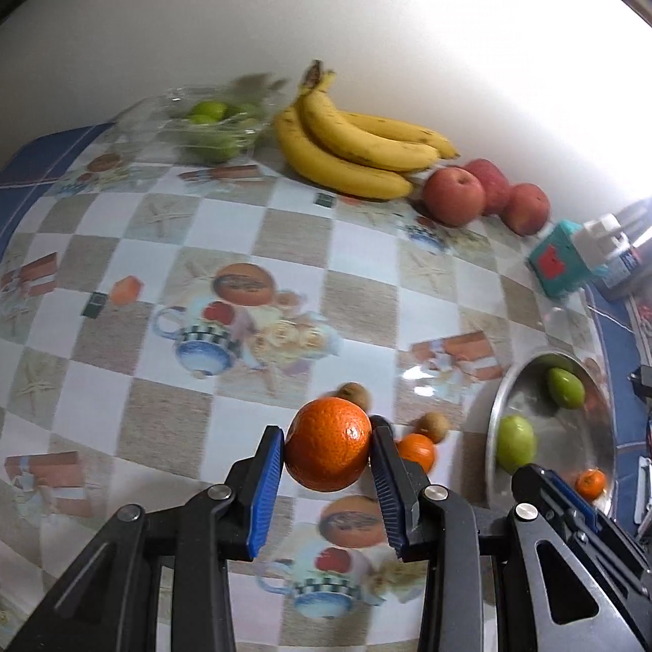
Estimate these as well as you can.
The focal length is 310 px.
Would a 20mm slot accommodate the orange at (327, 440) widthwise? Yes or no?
no
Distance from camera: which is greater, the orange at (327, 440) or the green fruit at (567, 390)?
The green fruit lies farther out.
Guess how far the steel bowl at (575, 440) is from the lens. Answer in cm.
That's 25.5cm.
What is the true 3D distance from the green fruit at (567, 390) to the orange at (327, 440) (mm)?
Estimated: 281mm.
